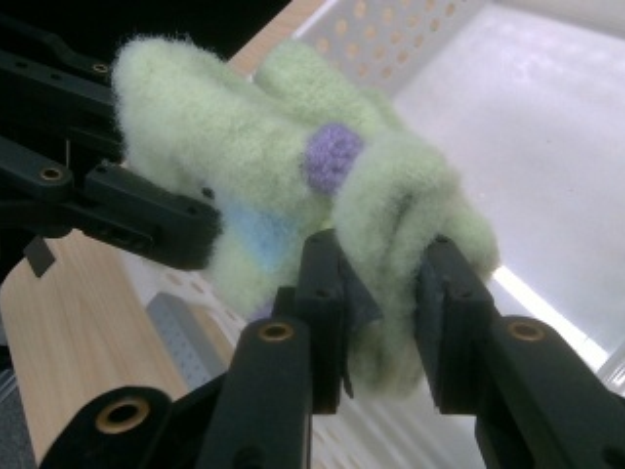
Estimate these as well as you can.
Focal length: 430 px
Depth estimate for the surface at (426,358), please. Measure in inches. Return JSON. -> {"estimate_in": 3.1}
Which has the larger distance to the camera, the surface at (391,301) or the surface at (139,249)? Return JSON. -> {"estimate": "surface at (139,249)"}
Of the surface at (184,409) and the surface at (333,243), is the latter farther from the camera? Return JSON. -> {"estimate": true}
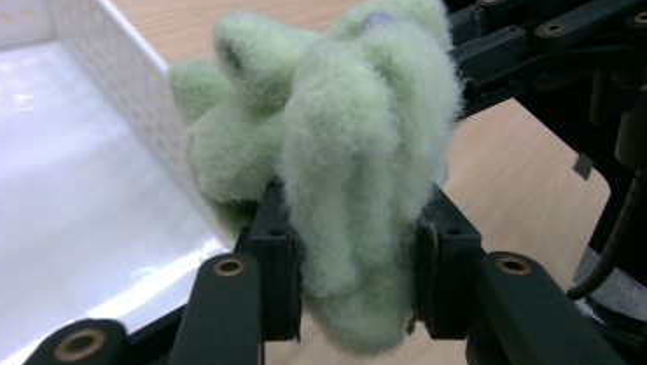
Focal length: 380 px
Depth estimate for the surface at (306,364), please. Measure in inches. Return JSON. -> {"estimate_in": 9.2}
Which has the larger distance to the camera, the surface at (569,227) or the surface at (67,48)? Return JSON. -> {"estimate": "surface at (569,227)"}
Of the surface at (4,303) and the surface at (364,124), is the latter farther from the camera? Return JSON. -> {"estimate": false}
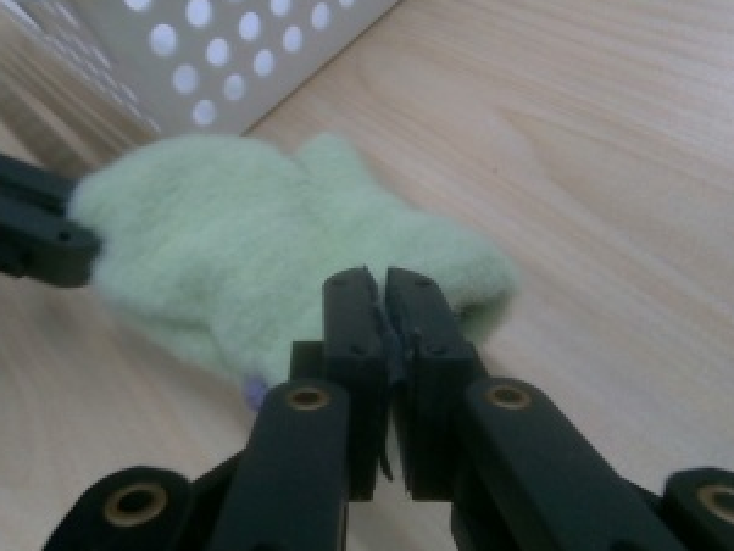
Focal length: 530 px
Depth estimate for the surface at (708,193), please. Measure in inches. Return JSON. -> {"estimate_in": 6.3}
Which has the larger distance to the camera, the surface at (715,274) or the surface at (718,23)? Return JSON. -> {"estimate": "surface at (718,23)"}
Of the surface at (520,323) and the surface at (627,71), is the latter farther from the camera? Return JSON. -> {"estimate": true}
